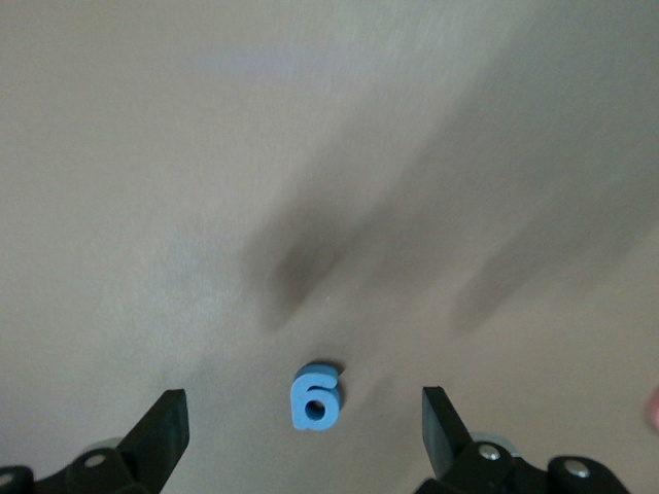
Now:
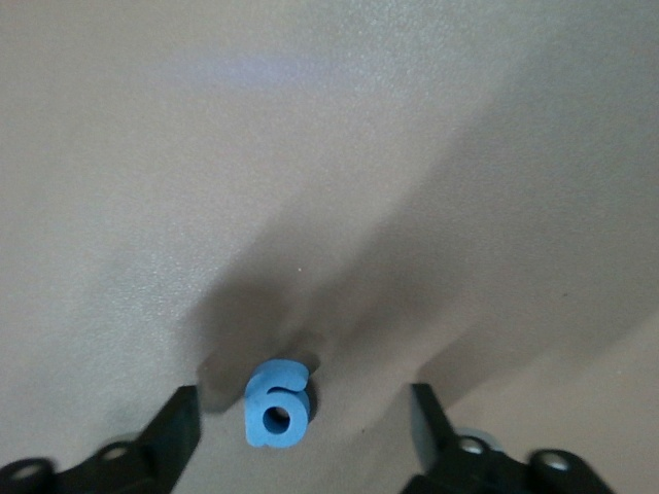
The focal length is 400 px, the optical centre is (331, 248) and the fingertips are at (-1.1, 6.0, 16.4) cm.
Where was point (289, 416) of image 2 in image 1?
[324, 406]
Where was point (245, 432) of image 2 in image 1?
[292, 419]
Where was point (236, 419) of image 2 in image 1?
[284, 409]
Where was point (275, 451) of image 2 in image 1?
[314, 432]
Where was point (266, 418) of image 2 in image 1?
[307, 409]
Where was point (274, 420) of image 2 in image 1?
[313, 410]
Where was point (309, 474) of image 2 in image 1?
[341, 448]
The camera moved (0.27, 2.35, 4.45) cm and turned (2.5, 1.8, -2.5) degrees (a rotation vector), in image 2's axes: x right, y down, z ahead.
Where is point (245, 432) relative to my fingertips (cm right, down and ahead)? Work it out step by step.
In image 1: (292, 419)
Lens distortion: small
Corrected for the turn = (292, 419) rotated by (-2.5, -1.8, 2.5) degrees = (270, 439)
Parallax in x = 270 − 245 = 25 px
Pixels from centre = 270 − 331 = -61 px
Depth = (focal length × move right − pixels from centre × move ahead) / parallax = (400 × 0.27 − (-61) × 4.45) / 25 = (108 − (-271.45)) / 25 = 379.45 / 25 = 15.2 cm
Right of the camera = (x − centre x) × depth / focal length = (245 − 331) × 15.2 / 400 = -3.3 cm
Down from the camera = (y − centre y) × depth / focal length = (432 − 248) × 15.2 / 400 = 7.0 cm
Offset = (right, down, depth) − fingertips = (-3.3, 7.0, 15.2) − (-1.1, 6.0, 16.4) = (-2.2, 1.0, -1.2) cm
Between the fingers? maybe
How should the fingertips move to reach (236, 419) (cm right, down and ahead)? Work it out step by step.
In image 1: (284, 409)
Lens distortion: small
Corrected for the turn = (284, 409) rotated by (-2.5, -1.8, 2.5) degrees = (263, 428)
Parallax in x = 263 − 236 = 27 px
Pixels from centre = 263 − 331 = -68 px
Depth = (focal length × move right − pixels from centre × move ahead) / parallax = (400 × 0.27 − (-68) × 4.45) / 27 = (108 − (-302.6)) / 27 = 410.6 / 27 = 15.2 cm
Right of the camera = (x − centre x) × depth / focal length = (236 − 331) × 15.2 / 400 = -3.6 cm
Down from the camera = (y − centre y) × depth / focal length = (419 − 248) × 15.2 / 400 = 6.5 cm
Offset = (right, down, depth) − fingertips = (-3.6, 6.5, 15.2) − (-1.1, 6.0, 16.4) = (-2.5, 0.5, -1.2) cm
Between the fingers? maybe
